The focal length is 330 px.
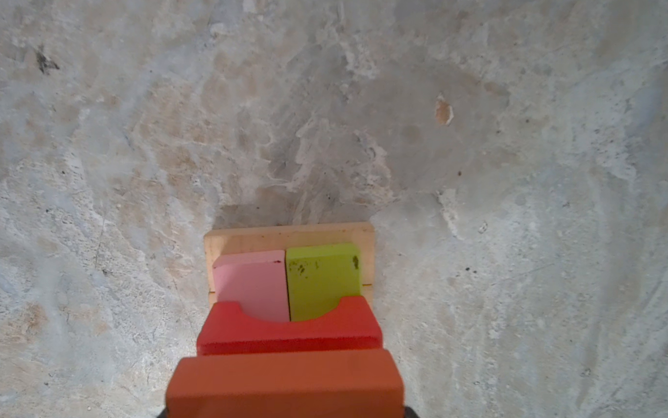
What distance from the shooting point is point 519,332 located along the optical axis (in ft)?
0.58

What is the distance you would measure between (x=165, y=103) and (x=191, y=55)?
0.072 ft

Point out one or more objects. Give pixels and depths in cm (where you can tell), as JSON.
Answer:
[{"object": "pink bar", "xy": [253, 285], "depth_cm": 12.7}, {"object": "red arch", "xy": [290, 334]}, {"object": "lime bar", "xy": [322, 278], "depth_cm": 13.0}, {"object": "orange bar", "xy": [287, 409], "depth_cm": 7.8}]

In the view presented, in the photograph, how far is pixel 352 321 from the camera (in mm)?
112

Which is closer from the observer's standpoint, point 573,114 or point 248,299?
point 248,299

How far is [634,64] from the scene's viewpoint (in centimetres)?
16.5

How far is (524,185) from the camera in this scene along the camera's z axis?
167 mm

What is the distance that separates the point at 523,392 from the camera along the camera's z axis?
0.18 meters

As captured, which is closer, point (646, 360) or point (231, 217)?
point (231, 217)

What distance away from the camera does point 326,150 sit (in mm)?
153

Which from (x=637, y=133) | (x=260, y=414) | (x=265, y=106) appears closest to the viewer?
(x=260, y=414)

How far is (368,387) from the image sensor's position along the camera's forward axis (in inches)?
3.14

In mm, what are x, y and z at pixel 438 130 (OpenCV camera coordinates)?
(45, -32, 158)

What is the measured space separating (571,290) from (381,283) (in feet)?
0.31

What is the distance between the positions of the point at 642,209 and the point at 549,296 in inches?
2.12

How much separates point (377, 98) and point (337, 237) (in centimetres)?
6.0

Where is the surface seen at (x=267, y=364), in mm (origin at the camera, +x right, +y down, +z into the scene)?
(-18, 40, 84)

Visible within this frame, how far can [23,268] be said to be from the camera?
0.463 feet
